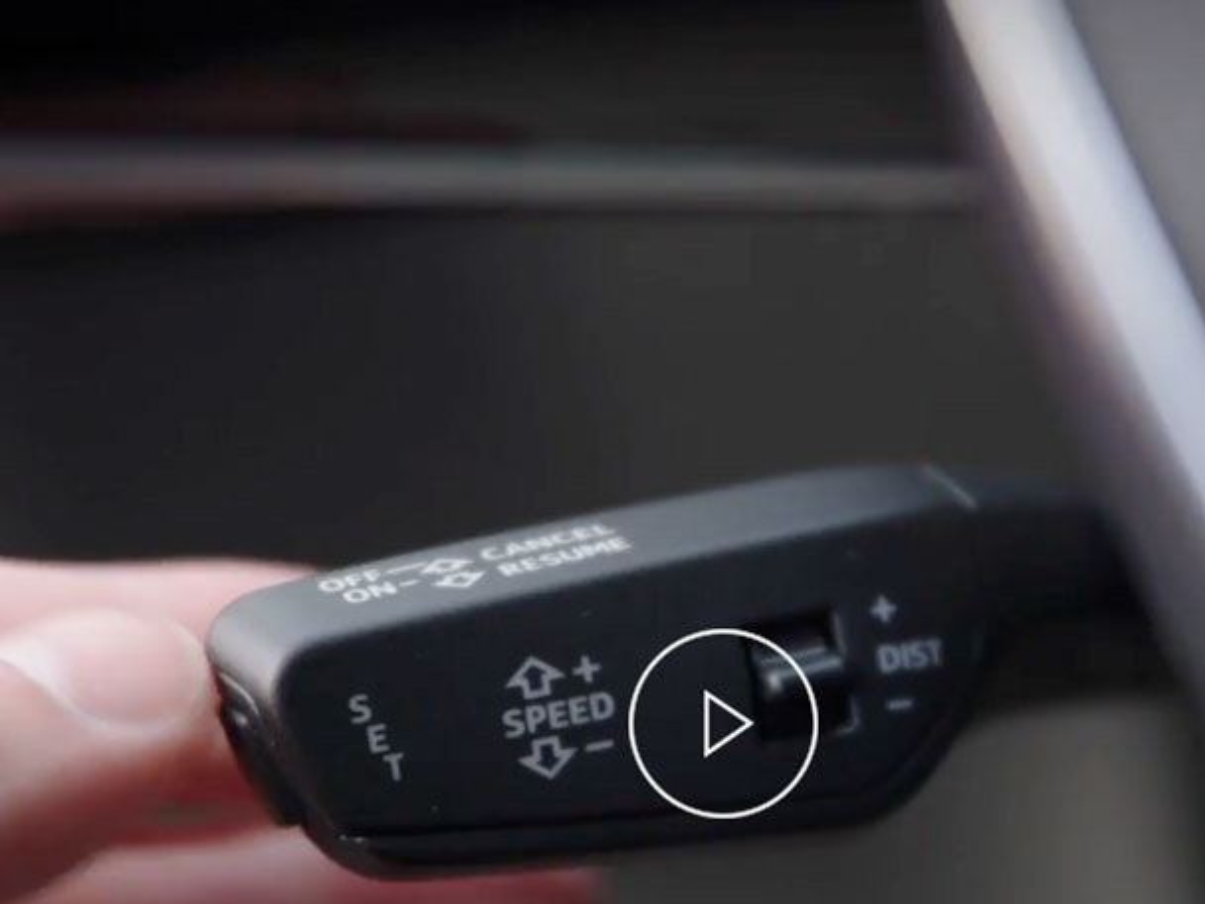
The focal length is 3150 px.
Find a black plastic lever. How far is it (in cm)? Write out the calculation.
Pixel: (647, 665)
Opposite edges: (234, 744), (1114, 569)
Size in pixels = sqrt((1114 - 234)^2 + (744 - 569)^2) = 897 px
True size ≈ 8.5 cm
Depth = focal length * true size / size in pixels = 3150 * 8.5 / 897 = 29.8 cm
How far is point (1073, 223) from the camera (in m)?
0.28
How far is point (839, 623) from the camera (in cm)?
30.4
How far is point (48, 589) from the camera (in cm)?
35.9
